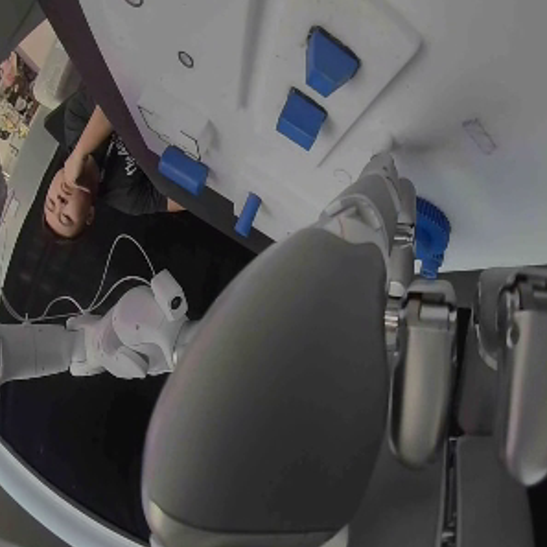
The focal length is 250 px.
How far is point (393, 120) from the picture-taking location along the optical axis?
109 millimetres

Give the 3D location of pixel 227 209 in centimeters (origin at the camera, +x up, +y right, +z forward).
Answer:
(9.3, -8.5, 44.6)

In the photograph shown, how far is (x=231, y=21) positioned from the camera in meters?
0.095

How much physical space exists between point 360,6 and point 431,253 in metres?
0.150

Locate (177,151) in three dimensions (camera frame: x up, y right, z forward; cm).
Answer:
(11.9, -12.3, 28.8)

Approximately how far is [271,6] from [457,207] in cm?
14.5

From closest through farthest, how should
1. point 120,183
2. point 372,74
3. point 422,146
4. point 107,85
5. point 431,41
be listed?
point 431,41 < point 372,74 < point 422,146 < point 107,85 < point 120,183

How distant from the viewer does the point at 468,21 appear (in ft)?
0.163

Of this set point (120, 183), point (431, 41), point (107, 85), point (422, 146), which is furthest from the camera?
point (120, 183)

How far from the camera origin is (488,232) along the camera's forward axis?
0.130 meters

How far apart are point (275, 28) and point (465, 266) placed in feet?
0.695

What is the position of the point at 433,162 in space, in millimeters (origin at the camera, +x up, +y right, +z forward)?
(50, 89, 115)

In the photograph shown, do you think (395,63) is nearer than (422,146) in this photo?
Yes

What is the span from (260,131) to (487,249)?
18.7cm

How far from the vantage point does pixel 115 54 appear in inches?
6.66

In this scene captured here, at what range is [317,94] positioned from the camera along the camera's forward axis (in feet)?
0.367

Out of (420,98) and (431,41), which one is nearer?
(431,41)

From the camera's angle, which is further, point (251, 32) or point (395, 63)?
point (251, 32)

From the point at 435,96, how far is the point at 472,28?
33 millimetres

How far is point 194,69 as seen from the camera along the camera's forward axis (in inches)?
5.43

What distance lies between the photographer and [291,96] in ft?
0.379

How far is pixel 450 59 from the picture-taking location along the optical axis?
0.215 ft

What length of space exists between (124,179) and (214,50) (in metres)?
0.919
